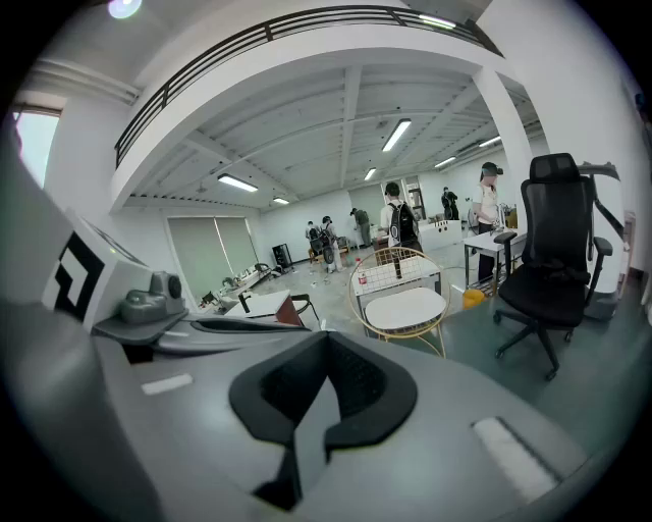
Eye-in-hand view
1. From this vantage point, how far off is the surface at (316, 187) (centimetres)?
499.7 centimetres.
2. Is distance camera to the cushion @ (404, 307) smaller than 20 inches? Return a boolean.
False
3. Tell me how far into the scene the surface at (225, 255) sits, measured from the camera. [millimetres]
4178 millimetres.
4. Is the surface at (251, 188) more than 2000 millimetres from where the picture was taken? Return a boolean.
True
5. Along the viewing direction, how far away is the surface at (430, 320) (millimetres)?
588 millimetres.
